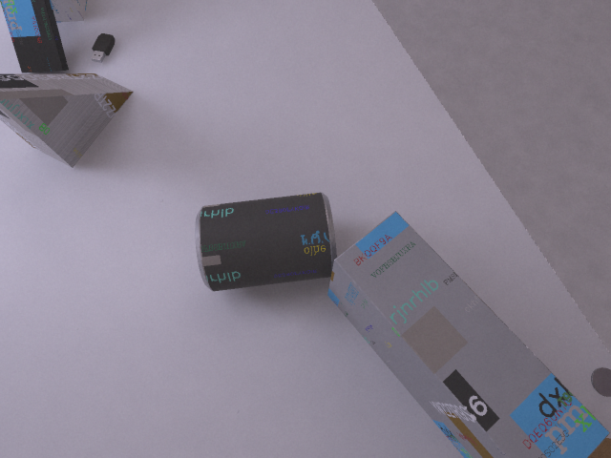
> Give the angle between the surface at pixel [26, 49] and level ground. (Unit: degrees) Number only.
44
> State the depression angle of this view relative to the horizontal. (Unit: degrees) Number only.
70
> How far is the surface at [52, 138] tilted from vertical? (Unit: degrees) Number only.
0
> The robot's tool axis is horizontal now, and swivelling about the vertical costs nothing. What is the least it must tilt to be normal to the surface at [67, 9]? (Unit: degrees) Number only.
0
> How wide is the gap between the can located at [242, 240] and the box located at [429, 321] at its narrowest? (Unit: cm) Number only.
0.5
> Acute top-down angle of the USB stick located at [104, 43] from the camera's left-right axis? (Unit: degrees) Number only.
77
